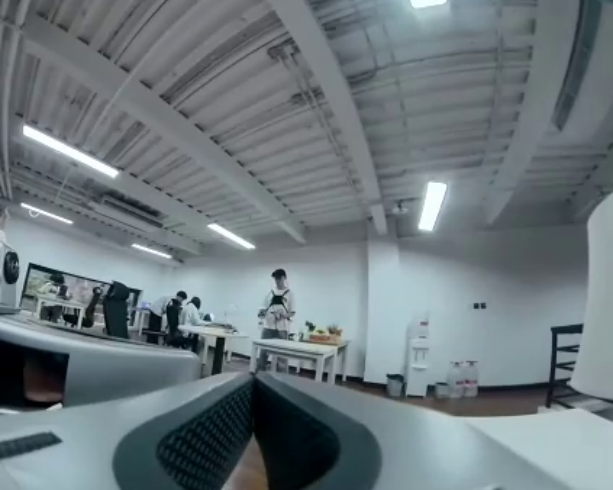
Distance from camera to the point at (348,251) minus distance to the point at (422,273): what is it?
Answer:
67 centimeters.
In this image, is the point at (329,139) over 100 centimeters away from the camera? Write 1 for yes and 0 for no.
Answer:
1
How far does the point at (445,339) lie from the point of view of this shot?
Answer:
317 centimeters.
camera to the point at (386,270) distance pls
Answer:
378 centimeters.
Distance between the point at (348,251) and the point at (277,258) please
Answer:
152 centimeters.
